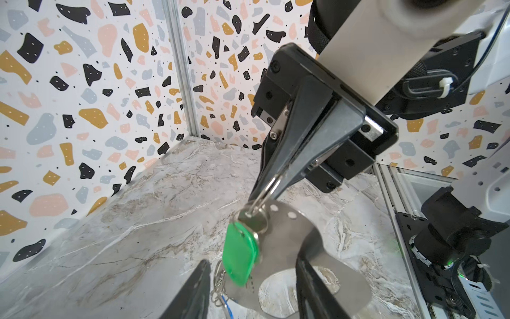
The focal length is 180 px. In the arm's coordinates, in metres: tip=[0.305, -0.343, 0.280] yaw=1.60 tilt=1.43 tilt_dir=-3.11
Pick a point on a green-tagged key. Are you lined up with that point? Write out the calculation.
Green-tagged key: at (239, 255)
Spot straight below the gripper: (249, 271)
Gap right in the image ≈ -0.005 m
Gap up in the image ≈ 0.003 m
Image right, in the arm's axes = (cos(yaw), sin(yaw)) = (cos(1.60), sin(1.60)) = (-0.029, 1.000)
Image up, in the arm's axes = (-sin(yaw), cos(yaw)) = (-1.000, -0.029)
Move = gap right · image right + gap up · image up = -0.005 · (-0.029, 1.000) + 0.003 · (-1.000, -0.029) = (-0.003, -0.005) m
Goal = tip + move = (0.305, -0.343) + (-0.003, -0.005) = (0.302, -0.348) m
Distance to move = √((-0.003)² + (-0.005)²) = 0.006 m
Lined up (within 0.02 m)? 0.006 < 0.02, so yes
